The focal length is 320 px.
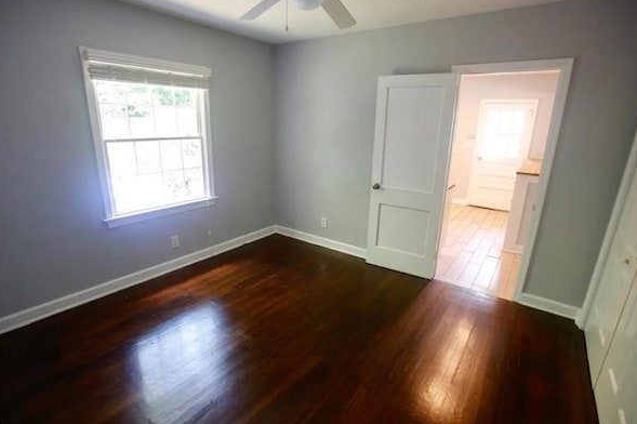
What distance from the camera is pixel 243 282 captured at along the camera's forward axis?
3240 mm

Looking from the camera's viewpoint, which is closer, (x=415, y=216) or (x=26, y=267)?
(x=26, y=267)

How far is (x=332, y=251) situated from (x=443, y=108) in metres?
2.07

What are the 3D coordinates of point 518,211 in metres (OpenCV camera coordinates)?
(2.53, -0.01, 4.07)

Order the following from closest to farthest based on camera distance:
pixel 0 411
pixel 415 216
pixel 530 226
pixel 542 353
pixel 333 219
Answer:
pixel 0 411 → pixel 542 353 → pixel 530 226 → pixel 415 216 → pixel 333 219

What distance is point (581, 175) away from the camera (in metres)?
2.56

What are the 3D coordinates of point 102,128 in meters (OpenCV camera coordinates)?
(-1.80, -0.70, 2.73)

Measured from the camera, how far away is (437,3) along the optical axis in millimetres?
2557

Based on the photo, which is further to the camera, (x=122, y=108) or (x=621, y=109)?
(x=122, y=108)

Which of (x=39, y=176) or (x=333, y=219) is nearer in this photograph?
(x=39, y=176)

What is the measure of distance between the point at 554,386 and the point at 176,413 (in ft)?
7.46

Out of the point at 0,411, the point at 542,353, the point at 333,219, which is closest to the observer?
the point at 0,411

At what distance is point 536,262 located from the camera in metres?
2.86

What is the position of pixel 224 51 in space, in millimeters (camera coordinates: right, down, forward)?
(-1015, -1732, 3540)

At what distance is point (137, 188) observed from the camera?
3104 millimetres

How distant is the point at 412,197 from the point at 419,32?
156 centimetres

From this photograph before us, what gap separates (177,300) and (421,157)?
2.65 metres

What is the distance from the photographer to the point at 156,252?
3303 mm

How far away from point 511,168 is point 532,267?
379cm

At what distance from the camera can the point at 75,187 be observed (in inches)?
104

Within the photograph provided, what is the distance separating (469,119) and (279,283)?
5.16 meters

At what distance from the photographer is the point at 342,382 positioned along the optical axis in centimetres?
201

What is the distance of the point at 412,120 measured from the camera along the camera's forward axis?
3.18 meters
